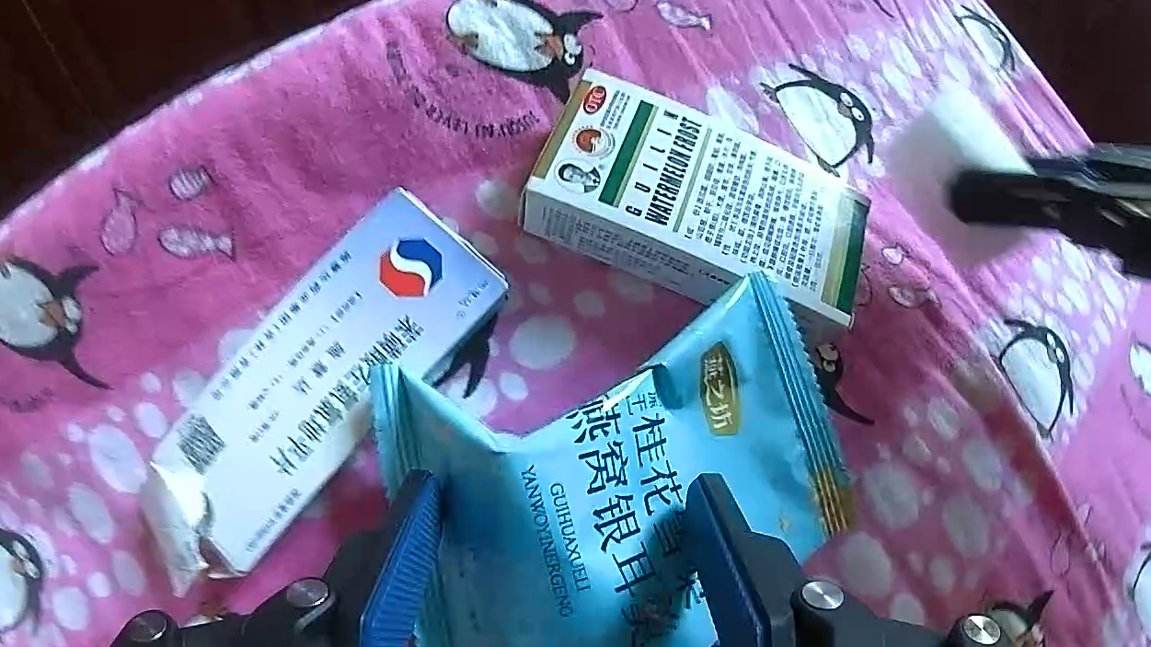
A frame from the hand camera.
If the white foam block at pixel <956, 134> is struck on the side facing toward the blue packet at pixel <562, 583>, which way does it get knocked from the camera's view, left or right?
Right

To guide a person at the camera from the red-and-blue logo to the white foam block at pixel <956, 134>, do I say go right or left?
Right

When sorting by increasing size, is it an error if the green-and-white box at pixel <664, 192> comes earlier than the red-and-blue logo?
Yes

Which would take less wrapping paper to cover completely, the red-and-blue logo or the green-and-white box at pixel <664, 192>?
The red-and-blue logo

